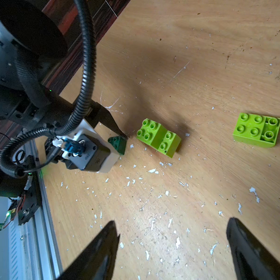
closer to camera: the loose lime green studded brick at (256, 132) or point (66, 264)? The loose lime green studded brick at (256, 132).
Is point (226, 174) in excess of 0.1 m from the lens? Yes.
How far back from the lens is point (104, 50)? 57.4 cm.
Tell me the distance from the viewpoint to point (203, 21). 32.2 cm.
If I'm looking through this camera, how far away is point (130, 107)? 36.6 cm.
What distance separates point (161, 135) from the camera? 22.1 cm.
